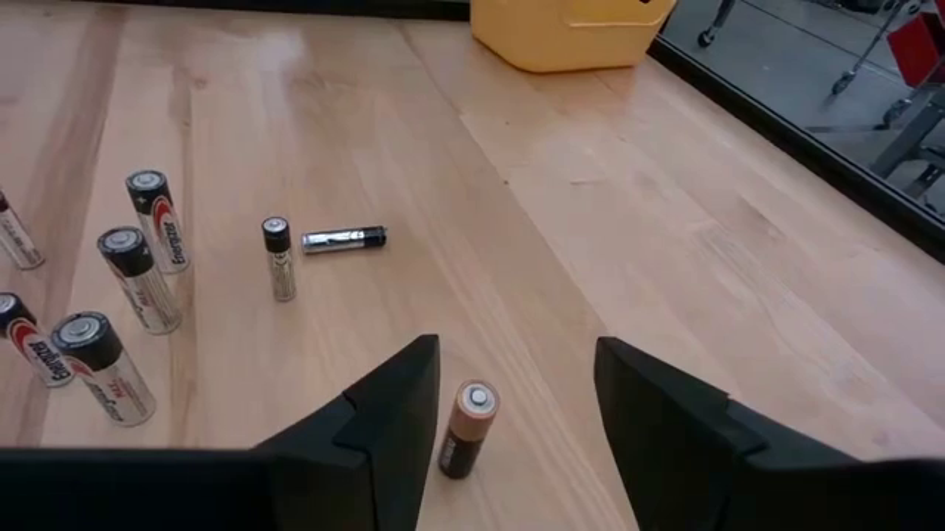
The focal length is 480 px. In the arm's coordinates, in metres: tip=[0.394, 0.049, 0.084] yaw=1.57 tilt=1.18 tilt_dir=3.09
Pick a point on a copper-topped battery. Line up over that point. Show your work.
Copper-topped battery: pixel (465, 428)
Spot straight below the gripper: (475, 507)
Offset right in the image ≈ -0.007 m
Offset up in the image ≈ 0.009 m
Image right, in the arm's axes = (cos(yaw), sin(yaw)) = (cos(1.57), sin(1.57)) = (0.001, 1.000)
Image up, in the arm's axes = (-sin(yaw), cos(yaw)) = (-1.000, 0.001)
Move = offset right * image right + offset up * image up = -0.007 * (0.001, 1.000) + 0.009 * (-1.000, 0.001) = (-0.009, -0.007) m
New position = tip + move = (0.394, 0.049) + (-0.009, -0.007) = (0.385, 0.042) m
Distance to move = sqrt((-0.009)^2 + (-0.007)^2) = 0.011 m
Lined up before moving (within 0.02 m)? 0.011 < 0.02, so yes
